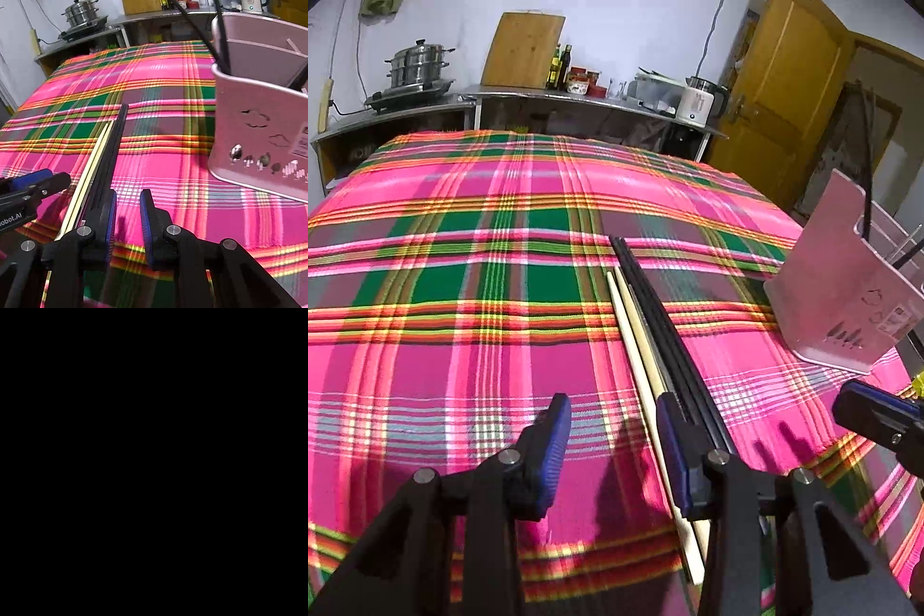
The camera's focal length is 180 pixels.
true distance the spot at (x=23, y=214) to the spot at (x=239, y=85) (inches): 6.9
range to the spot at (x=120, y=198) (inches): 7.2
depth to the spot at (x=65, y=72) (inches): 19.6
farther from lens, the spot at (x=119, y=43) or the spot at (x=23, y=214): spot at (x=119, y=43)
